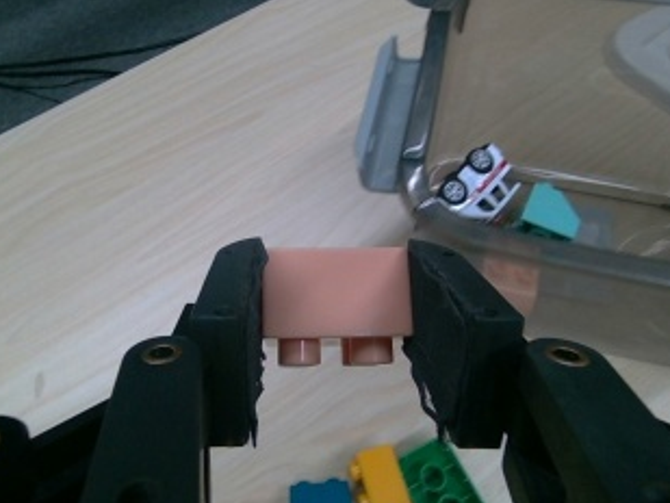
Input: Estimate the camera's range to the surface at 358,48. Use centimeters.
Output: It's about 41.3 cm away.
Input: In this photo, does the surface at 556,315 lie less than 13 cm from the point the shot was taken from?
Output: no
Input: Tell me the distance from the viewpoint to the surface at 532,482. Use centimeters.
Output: Maybe 6.9 cm.
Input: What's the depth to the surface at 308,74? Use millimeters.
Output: I'd estimate 399 mm.
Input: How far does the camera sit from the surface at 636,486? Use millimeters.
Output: Depth: 51 mm.
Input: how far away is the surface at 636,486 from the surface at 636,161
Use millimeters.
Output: Best guess: 372 mm.
